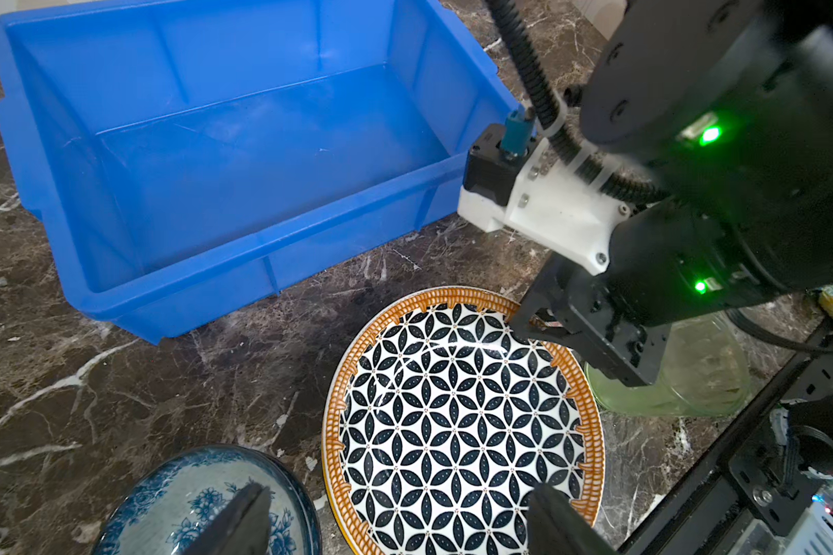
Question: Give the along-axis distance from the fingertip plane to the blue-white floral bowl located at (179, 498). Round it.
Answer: About 0.08 metres

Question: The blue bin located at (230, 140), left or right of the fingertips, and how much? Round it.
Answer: Left 0.17 metres

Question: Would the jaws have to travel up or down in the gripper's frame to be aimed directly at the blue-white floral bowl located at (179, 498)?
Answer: Down

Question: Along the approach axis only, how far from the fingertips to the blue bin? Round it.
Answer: About 0.34 metres

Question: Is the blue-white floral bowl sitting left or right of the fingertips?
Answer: Left

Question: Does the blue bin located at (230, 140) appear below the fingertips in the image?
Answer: No

